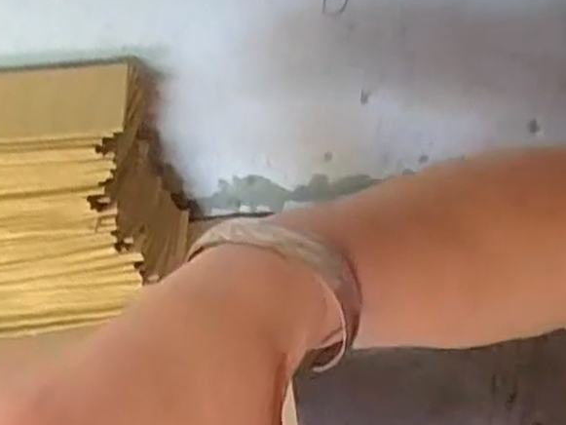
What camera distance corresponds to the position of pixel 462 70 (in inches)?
27.23

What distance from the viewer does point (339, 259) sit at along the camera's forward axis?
8.94 inches

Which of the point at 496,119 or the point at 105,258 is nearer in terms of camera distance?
the point at 105,258

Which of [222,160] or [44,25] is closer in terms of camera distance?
[44,25]

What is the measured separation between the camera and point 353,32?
0.66 meters

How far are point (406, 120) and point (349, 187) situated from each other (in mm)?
99

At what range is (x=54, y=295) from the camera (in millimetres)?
618

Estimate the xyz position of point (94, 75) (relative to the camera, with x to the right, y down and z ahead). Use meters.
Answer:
(-0.169, -0.122, 0.645)

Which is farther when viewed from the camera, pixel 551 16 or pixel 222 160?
pixel 222 160

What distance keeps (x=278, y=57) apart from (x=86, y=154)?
0.24m

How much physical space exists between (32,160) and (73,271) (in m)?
0.11

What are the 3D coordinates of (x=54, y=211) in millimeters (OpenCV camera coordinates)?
(-181, -1, 573)

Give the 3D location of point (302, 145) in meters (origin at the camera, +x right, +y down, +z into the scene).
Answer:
(0.020, -0.068, 0.755)

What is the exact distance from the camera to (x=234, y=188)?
30.69 inches

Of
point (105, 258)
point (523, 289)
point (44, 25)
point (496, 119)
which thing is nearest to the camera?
point (523, 289)

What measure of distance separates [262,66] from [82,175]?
0.23 meters

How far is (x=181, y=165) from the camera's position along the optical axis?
0.76 m

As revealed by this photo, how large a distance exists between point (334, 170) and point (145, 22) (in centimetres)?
24.7

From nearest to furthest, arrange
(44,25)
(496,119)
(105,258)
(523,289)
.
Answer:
(523,289) → (105,258) → (44,25) → (496,119)

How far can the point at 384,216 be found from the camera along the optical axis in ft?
0.97

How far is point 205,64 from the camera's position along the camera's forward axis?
2.298 feet

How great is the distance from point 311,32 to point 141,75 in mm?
164

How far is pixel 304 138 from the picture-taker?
750 millimetres
